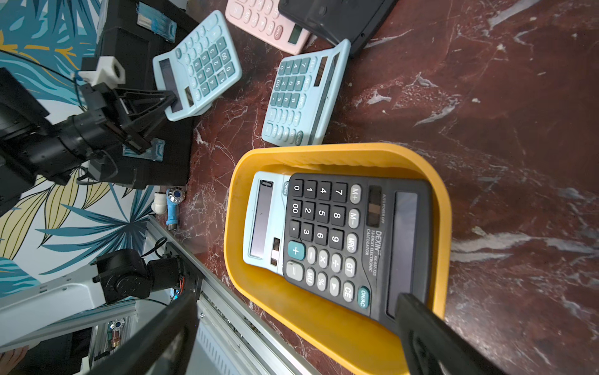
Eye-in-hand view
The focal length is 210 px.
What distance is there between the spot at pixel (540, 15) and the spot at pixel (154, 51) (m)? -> 0.589 metres
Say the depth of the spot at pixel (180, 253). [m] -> 0.516 metres
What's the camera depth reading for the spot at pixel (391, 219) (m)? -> 0.180 metres
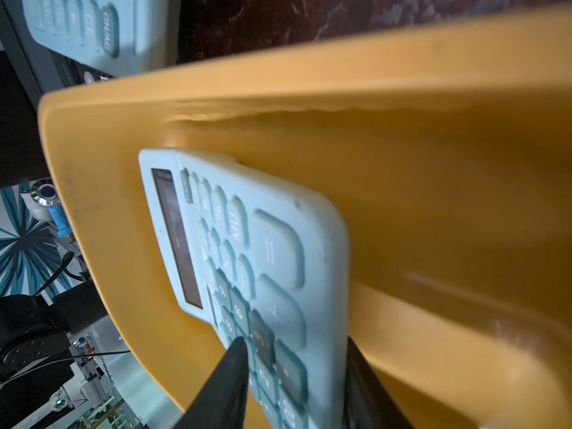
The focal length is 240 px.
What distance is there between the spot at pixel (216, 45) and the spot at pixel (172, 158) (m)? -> 0.060 metres
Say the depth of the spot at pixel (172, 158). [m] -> 0.114 metres
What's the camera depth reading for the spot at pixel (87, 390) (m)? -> 1.047 metres
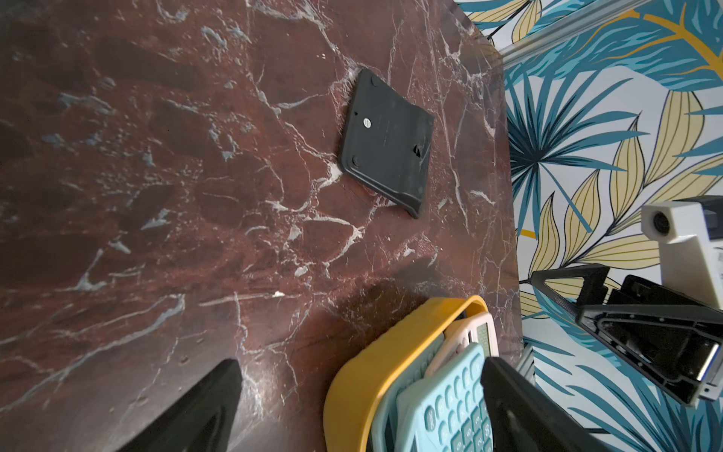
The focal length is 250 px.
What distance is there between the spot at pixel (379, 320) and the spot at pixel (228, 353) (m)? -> 0.158 metres
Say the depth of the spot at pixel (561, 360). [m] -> 0.650 metres
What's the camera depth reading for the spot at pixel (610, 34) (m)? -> 0.550 metres
